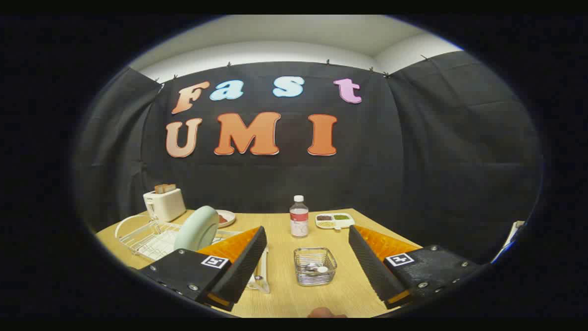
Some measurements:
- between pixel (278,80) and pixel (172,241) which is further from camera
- pixel (278,80)
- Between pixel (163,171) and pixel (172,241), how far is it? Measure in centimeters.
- about 64.9 cm
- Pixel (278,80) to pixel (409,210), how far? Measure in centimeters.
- about 117.9 cm
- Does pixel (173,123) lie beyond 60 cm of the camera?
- yes
